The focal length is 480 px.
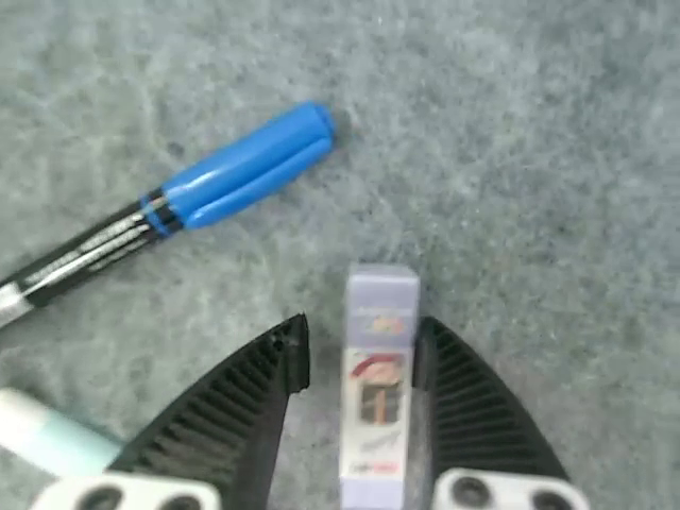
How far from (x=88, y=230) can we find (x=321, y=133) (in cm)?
6.1

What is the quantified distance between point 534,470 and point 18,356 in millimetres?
127

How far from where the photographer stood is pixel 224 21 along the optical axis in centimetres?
11.8

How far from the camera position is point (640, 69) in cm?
12.5

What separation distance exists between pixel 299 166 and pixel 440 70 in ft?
0.144

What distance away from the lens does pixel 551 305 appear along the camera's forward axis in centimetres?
13.2

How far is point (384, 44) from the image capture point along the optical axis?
12.0 centimetres

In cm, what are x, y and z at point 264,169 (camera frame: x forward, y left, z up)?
(11.4, 2.0, 2.0)

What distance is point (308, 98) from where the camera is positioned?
0.121 m

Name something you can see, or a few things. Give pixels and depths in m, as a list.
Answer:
- blue marker (160, 213): 0.113 m
- small lilac block (379, 381): 0.121 m
- pale blue pen (43, 429): 0.123 m
- desk (532, 138): 0.125 m

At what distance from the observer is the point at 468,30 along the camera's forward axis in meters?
0.121

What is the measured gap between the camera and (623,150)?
5.01 inches

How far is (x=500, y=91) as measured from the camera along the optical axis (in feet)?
0.404

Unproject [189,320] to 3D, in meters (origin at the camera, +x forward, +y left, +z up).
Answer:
(0.127, 0.042, -0.017)

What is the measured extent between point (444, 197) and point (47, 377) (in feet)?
0.378
